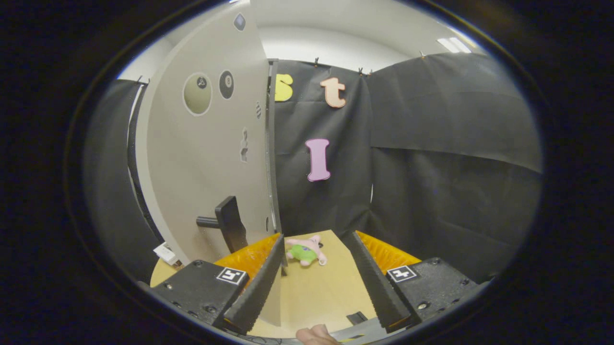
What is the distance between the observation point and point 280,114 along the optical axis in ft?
2.98

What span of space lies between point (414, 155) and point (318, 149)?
0.63 metres

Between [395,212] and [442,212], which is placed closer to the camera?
[442,212]

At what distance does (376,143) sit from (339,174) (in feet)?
1.28

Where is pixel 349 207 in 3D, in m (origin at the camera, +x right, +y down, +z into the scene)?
(0.306, 0.265, 1.232)

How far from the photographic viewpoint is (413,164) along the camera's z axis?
2.704ft

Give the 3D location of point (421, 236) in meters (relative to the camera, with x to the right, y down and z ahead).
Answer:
(0.715, 0.435, 0.773)

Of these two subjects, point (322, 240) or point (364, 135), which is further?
point (364, 135)

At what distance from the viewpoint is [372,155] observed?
113.6 cm

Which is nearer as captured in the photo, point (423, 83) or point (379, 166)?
point (423, 83)

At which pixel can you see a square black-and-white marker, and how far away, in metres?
(231,275), 0.067 metres

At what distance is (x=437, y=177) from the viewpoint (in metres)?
0.68

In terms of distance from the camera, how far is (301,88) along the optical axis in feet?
2.95

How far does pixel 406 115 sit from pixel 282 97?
0.80 m

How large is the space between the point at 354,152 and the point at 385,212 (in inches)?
22.98

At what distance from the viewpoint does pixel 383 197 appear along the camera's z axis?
1107 mm

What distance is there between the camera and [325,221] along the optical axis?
121.0cm

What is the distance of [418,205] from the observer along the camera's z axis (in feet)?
2.67
